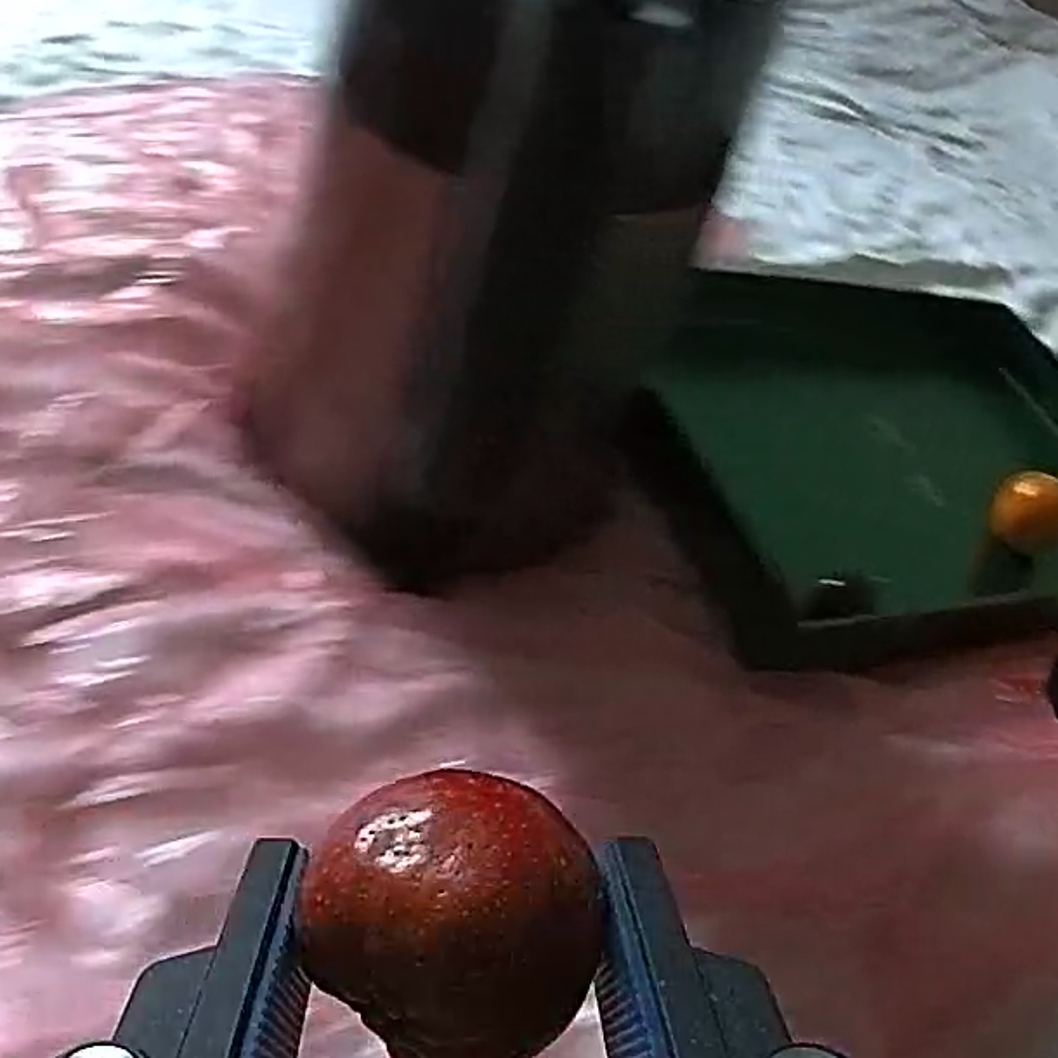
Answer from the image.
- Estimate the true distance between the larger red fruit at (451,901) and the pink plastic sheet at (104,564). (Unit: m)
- 0.245 metres.
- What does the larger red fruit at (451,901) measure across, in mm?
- 32 millimetres.
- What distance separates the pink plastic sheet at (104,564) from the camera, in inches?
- 12.5 inches.
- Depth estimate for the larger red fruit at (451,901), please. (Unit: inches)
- 3.9 inches.
